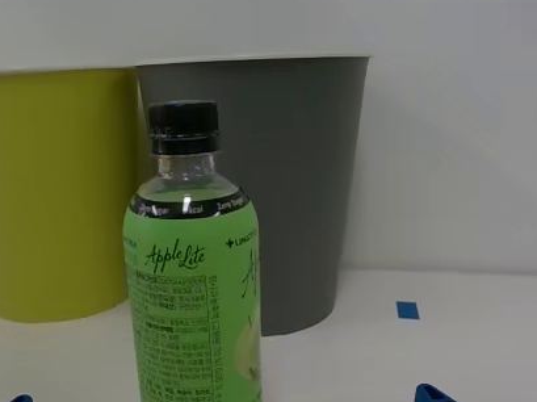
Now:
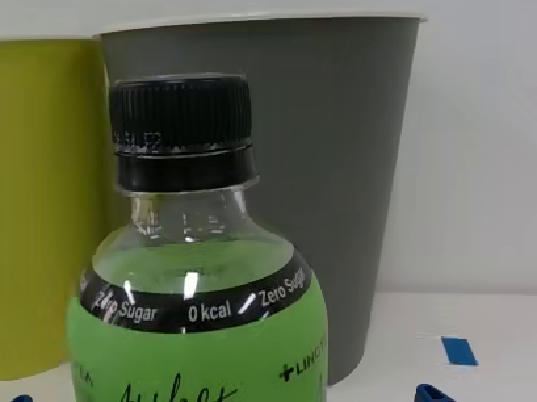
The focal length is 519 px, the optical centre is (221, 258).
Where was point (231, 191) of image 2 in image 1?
[207, 156]
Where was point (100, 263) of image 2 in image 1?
[142, 191]
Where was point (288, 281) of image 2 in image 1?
[232, 201]
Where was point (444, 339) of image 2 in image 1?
[398, 302]
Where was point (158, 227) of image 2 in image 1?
[171, 173]
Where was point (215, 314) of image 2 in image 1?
[195, 211]
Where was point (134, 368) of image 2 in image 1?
[157, 236]
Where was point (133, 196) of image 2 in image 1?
[159, 158]
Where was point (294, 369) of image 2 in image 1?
[234, 242]
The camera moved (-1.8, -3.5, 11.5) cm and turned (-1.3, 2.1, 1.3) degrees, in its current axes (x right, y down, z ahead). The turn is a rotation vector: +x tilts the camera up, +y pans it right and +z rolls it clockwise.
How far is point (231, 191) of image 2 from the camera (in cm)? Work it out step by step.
Match in image 1: (207, 156)
Lens distortion: small
Without the rotation = (207, 156) rotated by (1.3, -2.1, -1.3) degrees = (185, 144)
Shift in y = 144 - 191 = -47 px
Pixels from centre = 144 - 258 = -114 px
Depth = (focal length * move down - pixels from centre * move ahead) / shift = (519 * (-3.5) - (-114) * 11.5) / (-47) = (-1816.5 - (-1311)) / (-47) = -505.5 / (-47) = 10.8 cm
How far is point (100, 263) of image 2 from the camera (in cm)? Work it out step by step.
Match in image 1: (142, 191)
Lens distortion: small
Without the rotation = (142, 191) rotated by (1.3, -2.1, -1.3) degrees = (120, 181)
Shift in y = 181 - 263 = -82 px
Pixels from centre = 181 - 258 = -77 px
Depth = (focal length * move down - pixels from centre * move ahead) / shift = (519 * (-3.5) - (-77) * 11.5) / (-82) = (-1816.5 - (-885.5)) / (-82) = -931 / (-82) = 11.4 cm
